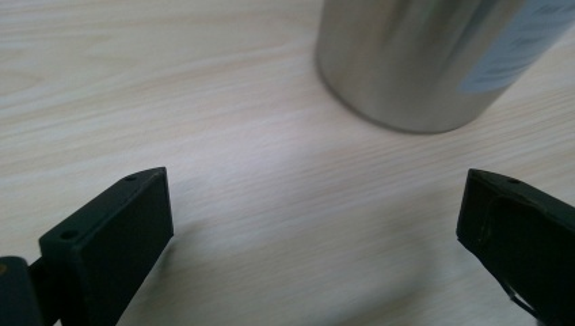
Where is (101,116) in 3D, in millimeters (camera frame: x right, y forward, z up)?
(-81, 127, 21)

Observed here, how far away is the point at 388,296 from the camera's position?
10.0cm

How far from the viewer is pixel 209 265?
101 millimetres

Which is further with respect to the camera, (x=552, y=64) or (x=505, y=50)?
(x=552, y=64)

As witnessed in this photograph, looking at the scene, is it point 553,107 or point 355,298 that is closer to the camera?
point 355,298

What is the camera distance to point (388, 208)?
0.116m

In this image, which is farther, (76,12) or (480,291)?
(76,12)

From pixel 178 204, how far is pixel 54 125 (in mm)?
66

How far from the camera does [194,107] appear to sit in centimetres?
13.3

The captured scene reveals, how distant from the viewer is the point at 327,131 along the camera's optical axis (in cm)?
13.2

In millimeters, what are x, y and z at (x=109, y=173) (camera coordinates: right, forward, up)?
(-70, 115, -4)

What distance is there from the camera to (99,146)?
0.394 feet

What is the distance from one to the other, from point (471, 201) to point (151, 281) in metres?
0.102

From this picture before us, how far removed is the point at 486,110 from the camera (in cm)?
14.3

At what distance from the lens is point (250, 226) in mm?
109

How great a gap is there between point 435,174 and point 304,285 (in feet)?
0.236

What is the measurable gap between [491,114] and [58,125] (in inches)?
7.74
